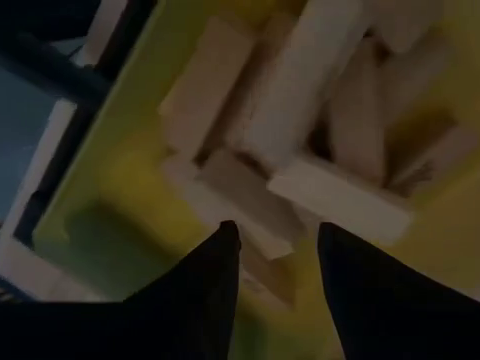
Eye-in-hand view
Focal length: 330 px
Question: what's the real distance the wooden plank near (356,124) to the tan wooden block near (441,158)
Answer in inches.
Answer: 1.9 in

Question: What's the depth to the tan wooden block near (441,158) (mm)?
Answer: 163 mm

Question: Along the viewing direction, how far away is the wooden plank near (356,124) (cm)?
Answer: 15.9 cm

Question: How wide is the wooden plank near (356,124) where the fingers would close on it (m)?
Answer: 0.024 m

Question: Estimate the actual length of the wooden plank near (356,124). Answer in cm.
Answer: 5.9 cm

